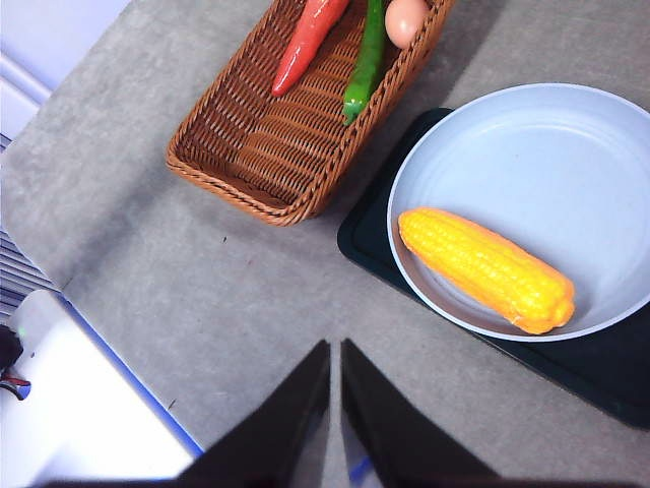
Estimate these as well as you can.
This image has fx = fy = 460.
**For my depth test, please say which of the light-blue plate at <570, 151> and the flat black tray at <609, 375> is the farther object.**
The light-blue plate is farther.

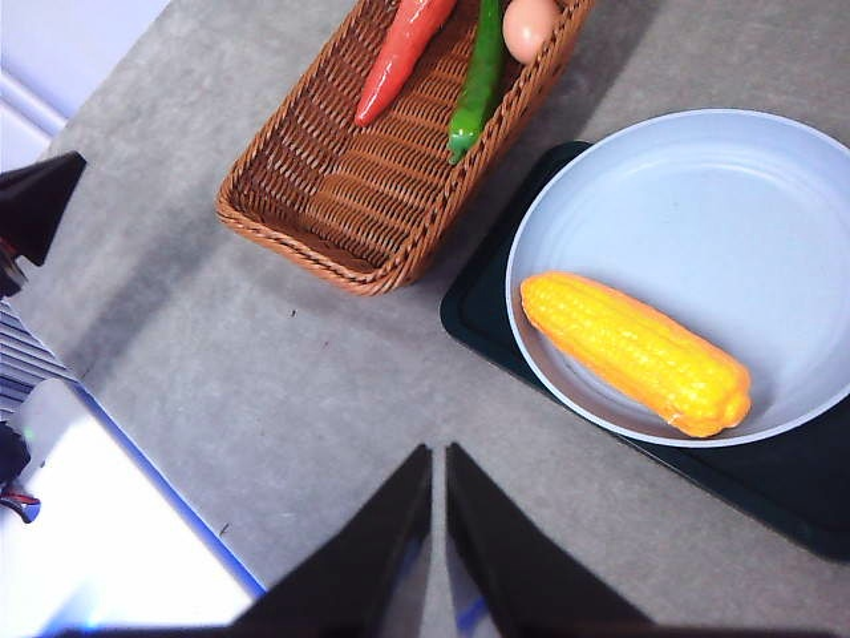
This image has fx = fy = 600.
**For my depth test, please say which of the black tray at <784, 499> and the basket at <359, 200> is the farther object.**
The basket is farther.

